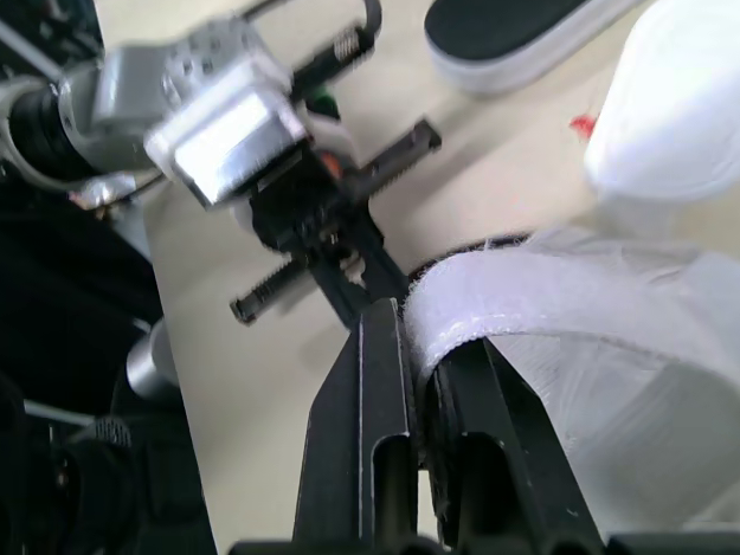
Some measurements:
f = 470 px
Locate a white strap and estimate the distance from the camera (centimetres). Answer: (549, 305), 7.2 cm
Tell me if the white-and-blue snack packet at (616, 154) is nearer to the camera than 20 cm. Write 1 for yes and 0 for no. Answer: no white-and-blue snack packet in view
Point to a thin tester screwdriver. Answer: not in this picture
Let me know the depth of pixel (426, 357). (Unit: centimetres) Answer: 7.1
